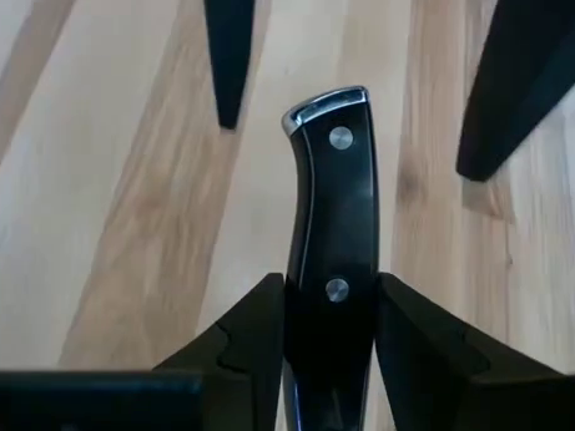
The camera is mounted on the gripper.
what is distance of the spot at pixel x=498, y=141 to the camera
9.1 cm
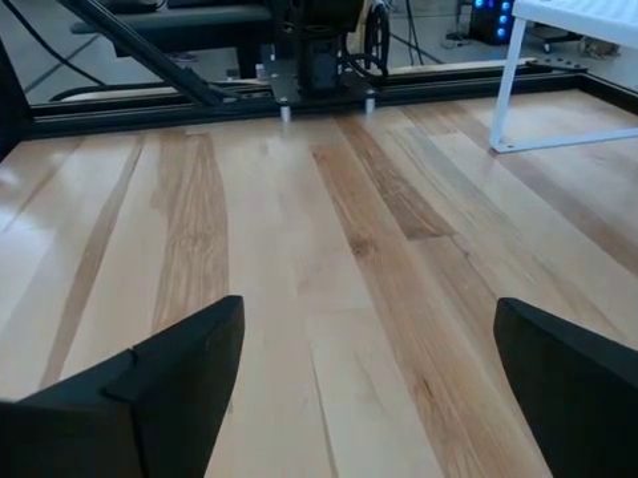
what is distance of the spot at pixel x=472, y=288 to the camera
27.1 cm
